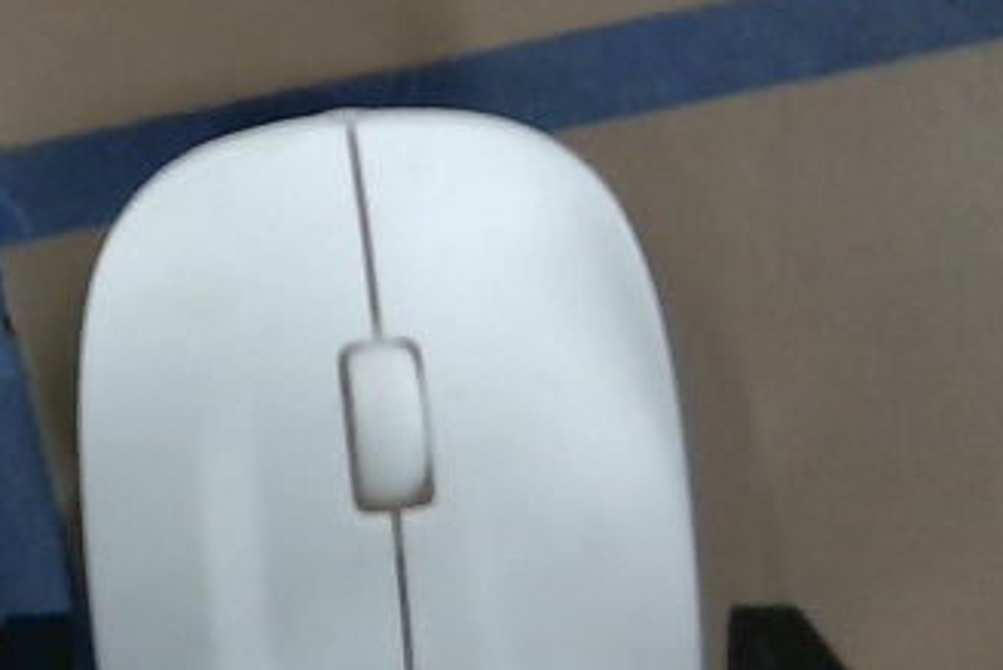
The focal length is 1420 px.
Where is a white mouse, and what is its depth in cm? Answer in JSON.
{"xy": [396, 595], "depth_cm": 13.2}
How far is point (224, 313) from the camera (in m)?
0.132
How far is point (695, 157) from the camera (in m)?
0.151
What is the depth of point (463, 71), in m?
0.147
